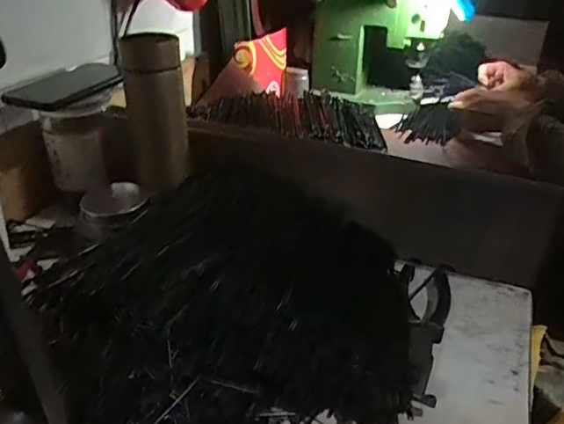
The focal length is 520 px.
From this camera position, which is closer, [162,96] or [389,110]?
[162,96]

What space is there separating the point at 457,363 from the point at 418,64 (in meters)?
0.712

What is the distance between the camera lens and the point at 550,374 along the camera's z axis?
0.765 meters

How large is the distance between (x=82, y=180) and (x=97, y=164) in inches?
1.13

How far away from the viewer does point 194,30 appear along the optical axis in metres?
0.934

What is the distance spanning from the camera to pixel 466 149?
2.893ft

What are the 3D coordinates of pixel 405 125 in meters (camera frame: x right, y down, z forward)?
(0.237, -0.166, 1.006)

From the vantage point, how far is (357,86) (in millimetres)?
1018

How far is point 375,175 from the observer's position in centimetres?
62.6

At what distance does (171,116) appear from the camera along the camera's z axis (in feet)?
1.897

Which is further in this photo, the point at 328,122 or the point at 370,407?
the point at 328,122

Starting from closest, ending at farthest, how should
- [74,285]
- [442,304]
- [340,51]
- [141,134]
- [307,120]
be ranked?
[74,285], [442,304], [141,134], [307,120], [340,51]

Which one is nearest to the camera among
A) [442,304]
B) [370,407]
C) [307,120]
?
[370,407]

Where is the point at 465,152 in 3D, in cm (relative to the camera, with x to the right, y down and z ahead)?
(31.0, -10.0, 88.5)

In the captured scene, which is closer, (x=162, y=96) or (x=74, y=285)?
(x=74, y=285)

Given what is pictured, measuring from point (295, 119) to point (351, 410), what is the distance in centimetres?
55.9

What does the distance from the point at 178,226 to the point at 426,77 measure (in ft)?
2.596

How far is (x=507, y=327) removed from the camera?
499 millimetres

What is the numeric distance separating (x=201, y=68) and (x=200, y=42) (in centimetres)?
4.5

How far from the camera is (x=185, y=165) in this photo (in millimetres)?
606

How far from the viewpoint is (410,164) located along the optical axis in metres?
0.579

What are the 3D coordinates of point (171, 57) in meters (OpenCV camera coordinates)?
(-0.116, -0.163, 0.552)

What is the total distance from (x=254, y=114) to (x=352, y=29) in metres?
0.248
